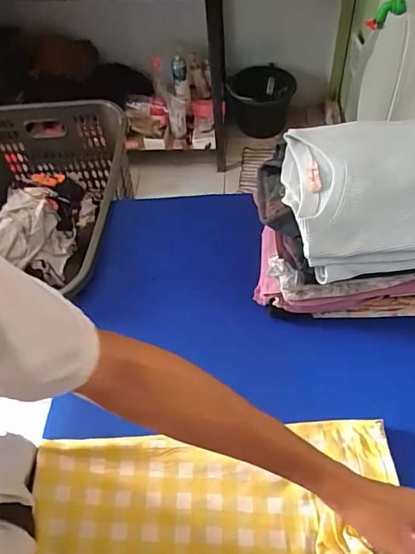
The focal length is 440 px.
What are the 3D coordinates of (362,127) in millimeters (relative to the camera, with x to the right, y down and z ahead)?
(233, -220, 661)

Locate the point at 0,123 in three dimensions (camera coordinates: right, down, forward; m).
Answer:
(-0.488, -0.360, 1.117)

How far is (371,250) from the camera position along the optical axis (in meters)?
0.57

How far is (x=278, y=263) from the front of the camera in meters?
0.65

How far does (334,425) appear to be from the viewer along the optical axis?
579 mm

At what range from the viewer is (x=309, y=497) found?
0.52 metres

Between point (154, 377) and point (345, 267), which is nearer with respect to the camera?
point (154, 377)

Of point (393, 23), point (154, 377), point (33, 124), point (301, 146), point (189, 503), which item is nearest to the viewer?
point (154, 377)

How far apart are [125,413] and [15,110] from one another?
0.94 m

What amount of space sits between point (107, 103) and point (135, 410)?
83.1 centimetres

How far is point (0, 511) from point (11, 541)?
0.107 feet

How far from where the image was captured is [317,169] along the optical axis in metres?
0.61

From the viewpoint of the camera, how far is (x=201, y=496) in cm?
53.7

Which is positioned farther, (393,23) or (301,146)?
(393,23)

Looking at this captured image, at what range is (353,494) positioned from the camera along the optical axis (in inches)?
14.94

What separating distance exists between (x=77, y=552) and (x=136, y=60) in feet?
6.68

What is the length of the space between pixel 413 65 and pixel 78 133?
2.537ft

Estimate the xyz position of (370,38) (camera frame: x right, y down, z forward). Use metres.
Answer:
(0.327, -0.472, 0.899)

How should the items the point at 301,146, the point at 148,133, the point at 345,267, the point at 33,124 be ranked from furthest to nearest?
1. the point at 148,133
2. the point at 33,124
3. the point at 301,146
4. the point at 345,267

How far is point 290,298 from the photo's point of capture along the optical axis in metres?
0.66

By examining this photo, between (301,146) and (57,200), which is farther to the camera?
(57,200)

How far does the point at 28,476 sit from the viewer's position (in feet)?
1.89

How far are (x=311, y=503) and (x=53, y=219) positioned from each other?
904mm
